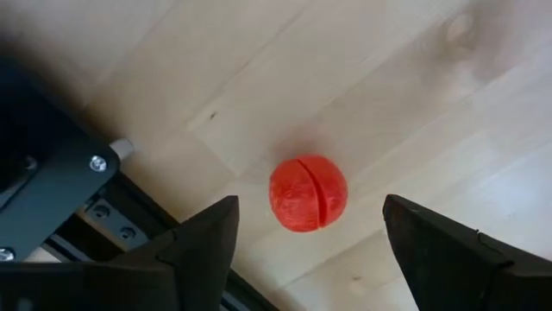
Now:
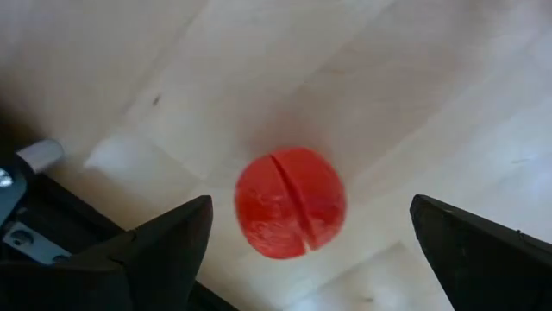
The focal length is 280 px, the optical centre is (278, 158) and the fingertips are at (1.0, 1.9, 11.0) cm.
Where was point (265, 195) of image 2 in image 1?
[295, 184]
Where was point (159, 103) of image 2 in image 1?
[214, 117]
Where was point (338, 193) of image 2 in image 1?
[342, 187]
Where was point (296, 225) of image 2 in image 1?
[315, 206]
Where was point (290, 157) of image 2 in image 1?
[310, 161]
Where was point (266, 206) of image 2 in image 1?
[295, 192]
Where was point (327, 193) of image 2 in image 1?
[335, 187]
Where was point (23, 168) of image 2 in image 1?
[115, 157]
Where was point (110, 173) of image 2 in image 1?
[168, 167]
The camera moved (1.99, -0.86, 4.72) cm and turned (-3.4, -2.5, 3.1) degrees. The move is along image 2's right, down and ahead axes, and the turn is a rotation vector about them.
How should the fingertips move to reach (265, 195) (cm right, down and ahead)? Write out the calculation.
Match in image 1: (295, 184)
Lens distortion: small
Corrected for the turn = (295, 184) rotated by (3.4, 2.5, -3.1) degrees = (308, 166)
Shift in x = 308 - 265 = 43 px
Pixels from centre = 308 - 278 = 30 px
Depth = (focal length × move right - pixels from centre × move ahead) / shift = (280 × 1.99 - 30 × 4.72) / 43 = (557.2 - 141.6) / 43 = 415.6 / 43 = 9.7 cm
Right of the camera = (x - centre x) × depth / focal length = (265 - 278) × 9.7 / 280 = -0.5 cm
Down from the camera = (y - centre y) × depth / focal length = (195 - 158) × 9.7 / 280 = 1.3 cm
Offset = (right, down, depth) - fingertips = (-0.5, 1.3, 9.7) - (1.0, 1.9, 11.0) = (-1.5, -0.6, -1.3) cm
Between the fingers? maybe
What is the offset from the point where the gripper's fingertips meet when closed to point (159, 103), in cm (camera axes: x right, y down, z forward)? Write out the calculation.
Match in image 1: (214, 117)
Lens distortion: small
Corrected for the turn = (214, 117) rotated by (3.4, 2.5, -3.1) degrees = (224, 104)
Shift in x = 224 - 159 = 65 px
Pixels from centre = 224 - 278 = -54 px
Depth = (focal length × move right - pixels from centre × move ahead) / shift = (280 × 1.99 - (-54) × 4.72) / 65 = (557.2 - (-254.88)) / 65 = 812.08 / 65 = 12.5 cm
Right of the camera = (x - centre x) × depth / focal length = (159 - 278) × 12.5 / 280 = -5.3 cm
Down from the camera = (y - centre y) × depth / focal length = (103 - 158) × 12.5 / 280 = -2.5 cm
Offset = (right, down, depth) - fingertips = (-5.3, -2.5, 12.5) - (1.0, 1.9, 11.0) = (-6.3, -4.4, 1.5) cm
Between the fingers? no
